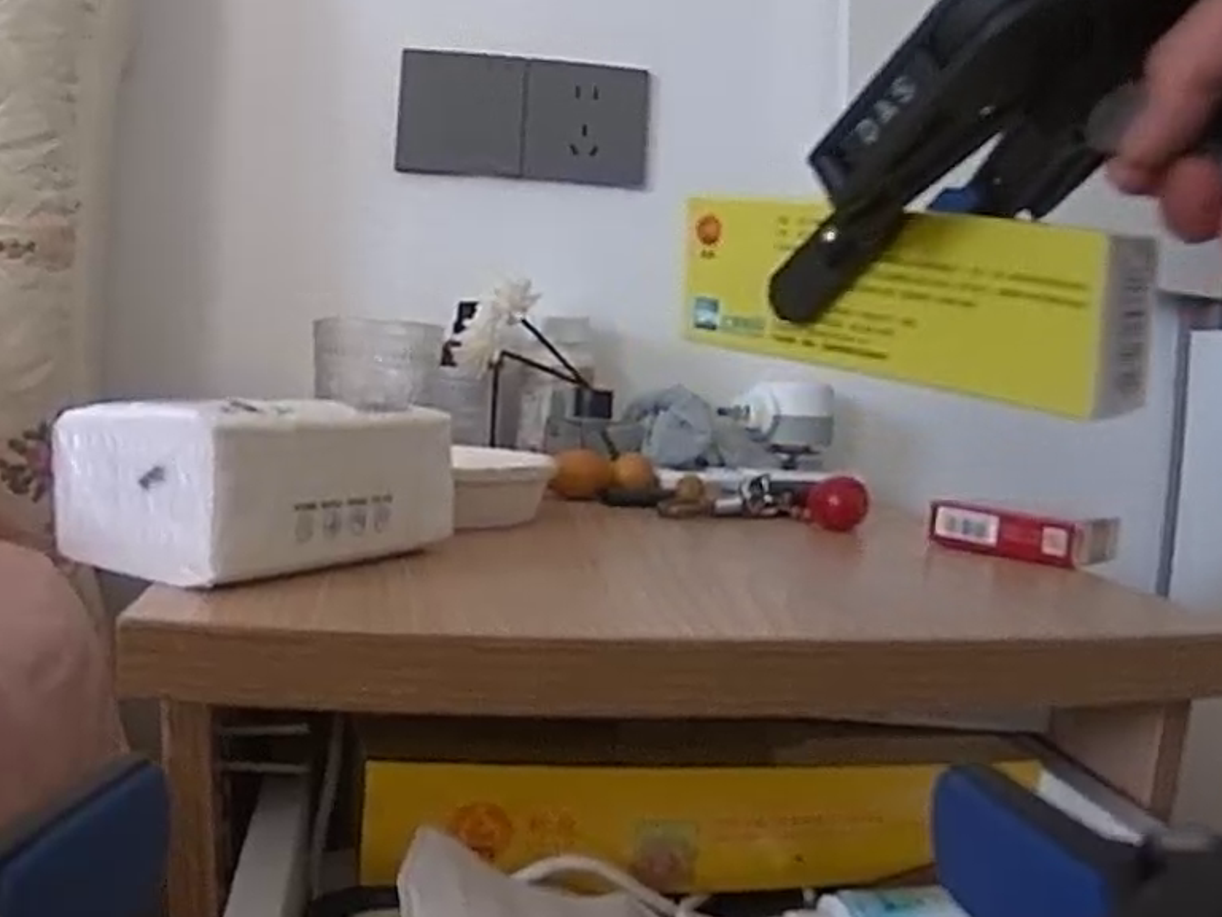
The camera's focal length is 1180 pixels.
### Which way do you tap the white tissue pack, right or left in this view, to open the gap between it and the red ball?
left

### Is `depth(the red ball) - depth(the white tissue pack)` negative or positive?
positive

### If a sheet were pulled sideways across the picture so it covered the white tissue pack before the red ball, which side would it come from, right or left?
left

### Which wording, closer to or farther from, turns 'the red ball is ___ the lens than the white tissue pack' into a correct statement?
farther from

